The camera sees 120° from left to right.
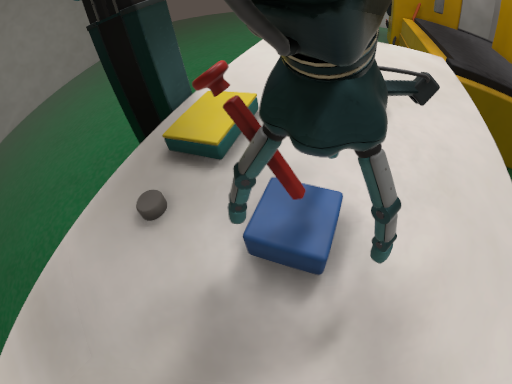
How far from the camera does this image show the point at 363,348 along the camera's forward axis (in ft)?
0.696

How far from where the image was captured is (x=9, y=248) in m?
1.300

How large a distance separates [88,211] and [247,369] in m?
0.395

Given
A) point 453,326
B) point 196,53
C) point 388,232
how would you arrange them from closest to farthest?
point 388,232, point 453,326, point 196,53

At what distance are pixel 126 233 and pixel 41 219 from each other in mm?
1932

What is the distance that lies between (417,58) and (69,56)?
706.9 centimetres

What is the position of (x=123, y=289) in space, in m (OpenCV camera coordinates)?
(-0.187, 0.137, 0.290)

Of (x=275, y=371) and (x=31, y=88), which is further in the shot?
(x=31, y=88)

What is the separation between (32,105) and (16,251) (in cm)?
483.4

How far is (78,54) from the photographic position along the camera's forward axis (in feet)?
14.615

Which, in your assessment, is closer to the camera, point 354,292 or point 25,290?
point 354,292

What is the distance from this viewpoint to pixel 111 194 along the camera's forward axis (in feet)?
1.364

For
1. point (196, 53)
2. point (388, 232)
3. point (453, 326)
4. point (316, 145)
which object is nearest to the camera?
point (316, 145)

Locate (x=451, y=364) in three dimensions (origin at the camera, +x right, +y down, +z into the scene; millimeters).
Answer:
(231, 204, 169)

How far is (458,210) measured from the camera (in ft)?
0.981

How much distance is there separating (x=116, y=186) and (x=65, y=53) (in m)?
6.775

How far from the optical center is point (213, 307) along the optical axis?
0.267 metres

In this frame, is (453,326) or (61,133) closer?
(453,326)

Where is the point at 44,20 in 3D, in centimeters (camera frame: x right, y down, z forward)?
(-499.9, -405.4, 313.8)

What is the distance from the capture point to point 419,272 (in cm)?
25.5

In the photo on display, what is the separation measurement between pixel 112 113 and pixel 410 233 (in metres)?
3.004

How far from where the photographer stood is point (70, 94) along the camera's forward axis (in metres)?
3.568

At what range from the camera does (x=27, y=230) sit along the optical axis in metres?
1.406
